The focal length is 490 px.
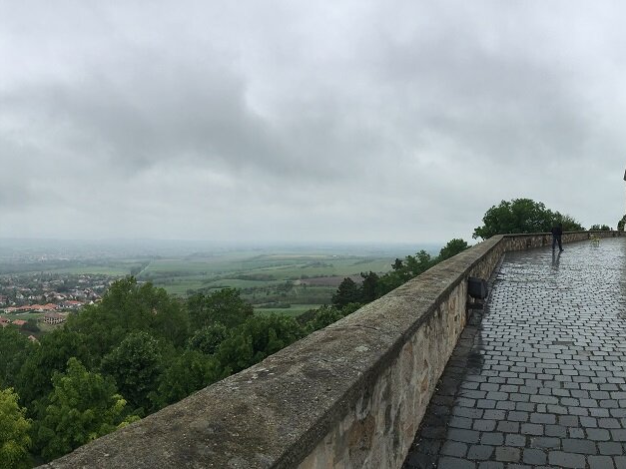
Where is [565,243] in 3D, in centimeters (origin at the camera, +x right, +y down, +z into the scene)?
(1698, 63, 3135)

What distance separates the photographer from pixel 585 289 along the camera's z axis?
35.8 ft

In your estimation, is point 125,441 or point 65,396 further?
point 65,396

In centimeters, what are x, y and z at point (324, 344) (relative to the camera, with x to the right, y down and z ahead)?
(8, 66, 290)

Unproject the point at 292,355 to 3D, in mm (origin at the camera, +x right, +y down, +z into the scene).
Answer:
(-110, 669, 2695)

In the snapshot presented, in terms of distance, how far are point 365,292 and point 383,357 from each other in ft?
200

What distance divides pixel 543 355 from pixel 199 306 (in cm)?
3749

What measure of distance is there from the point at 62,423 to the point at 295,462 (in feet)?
68.7

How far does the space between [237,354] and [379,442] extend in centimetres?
2043

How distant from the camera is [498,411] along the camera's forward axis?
4.10m

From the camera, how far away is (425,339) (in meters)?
4.16

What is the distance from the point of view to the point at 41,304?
82.1 metres

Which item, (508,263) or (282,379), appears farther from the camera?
(508,263)

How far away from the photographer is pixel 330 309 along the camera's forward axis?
3294 centimetres

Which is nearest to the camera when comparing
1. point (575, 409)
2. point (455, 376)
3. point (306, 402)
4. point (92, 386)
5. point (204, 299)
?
point (306, 402)

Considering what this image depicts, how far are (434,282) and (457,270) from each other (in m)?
1.47

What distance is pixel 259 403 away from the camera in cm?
198

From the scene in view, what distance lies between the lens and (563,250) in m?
24.1

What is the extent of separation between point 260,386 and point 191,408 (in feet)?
1.13

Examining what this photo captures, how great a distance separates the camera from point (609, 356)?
5.58 metres

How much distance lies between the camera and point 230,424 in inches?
70.0

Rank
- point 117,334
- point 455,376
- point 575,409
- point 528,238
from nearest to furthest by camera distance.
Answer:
1. point 575,409
2. point 455,376
3. point 528,238
4. point 117,334

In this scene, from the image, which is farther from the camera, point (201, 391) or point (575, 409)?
point (575, 409)
